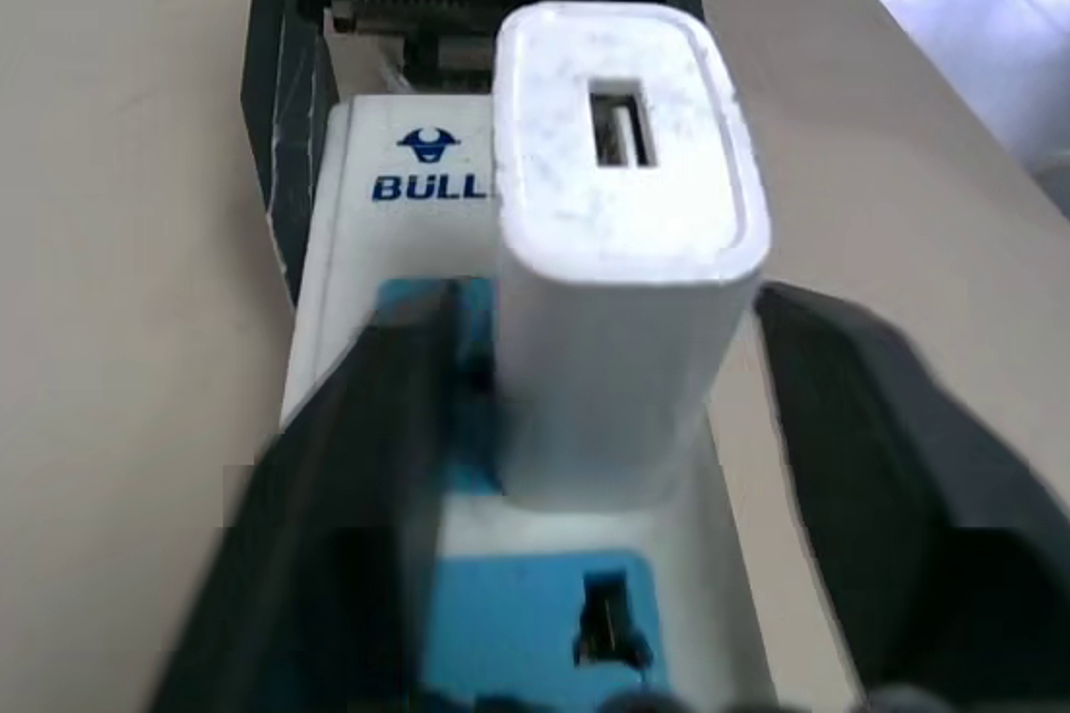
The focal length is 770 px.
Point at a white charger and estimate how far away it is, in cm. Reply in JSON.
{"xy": [629, 258], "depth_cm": 7.2}
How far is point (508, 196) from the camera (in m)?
0.077
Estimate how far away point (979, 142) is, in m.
0.200
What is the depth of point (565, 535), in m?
0.095
